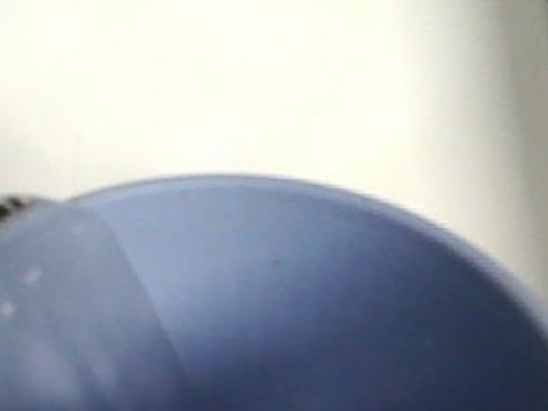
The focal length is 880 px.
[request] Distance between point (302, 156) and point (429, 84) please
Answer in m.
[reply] 0.058 metres
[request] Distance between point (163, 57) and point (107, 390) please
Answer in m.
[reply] 0.295 metres
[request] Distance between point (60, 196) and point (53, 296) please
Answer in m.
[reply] 0.299 metres
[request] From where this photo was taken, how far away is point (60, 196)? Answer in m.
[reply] 0.395 metres
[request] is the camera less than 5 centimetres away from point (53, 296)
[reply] no
